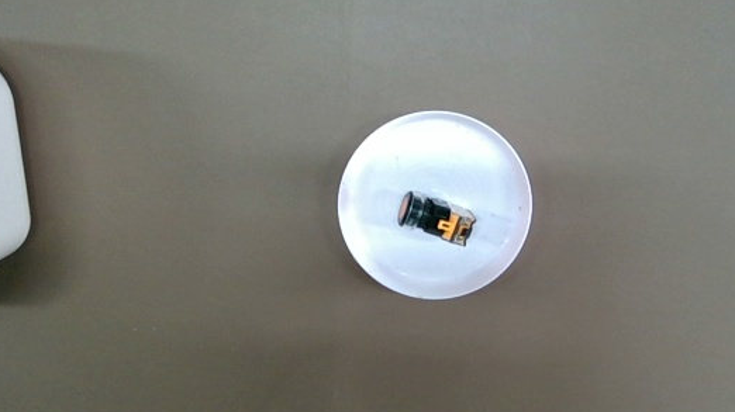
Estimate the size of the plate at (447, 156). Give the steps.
Physical size ≈ 18.6 cm
Edge pixels: (338, 205), (531, 205)
Size in the image = 531 − 338 = 193 px
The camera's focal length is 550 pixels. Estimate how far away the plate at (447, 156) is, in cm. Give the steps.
Depth = focal length × physical size / size in the image = 550 × 18.6 / 193 = 53.0 cm
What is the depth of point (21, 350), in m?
0.579
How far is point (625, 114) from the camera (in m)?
0.517
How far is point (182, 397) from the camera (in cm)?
59.9
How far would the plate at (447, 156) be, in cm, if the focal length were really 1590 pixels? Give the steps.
Depth = focal length × physical size / size in the image = 1590 × 18.6 / 193 = 153.2 cm
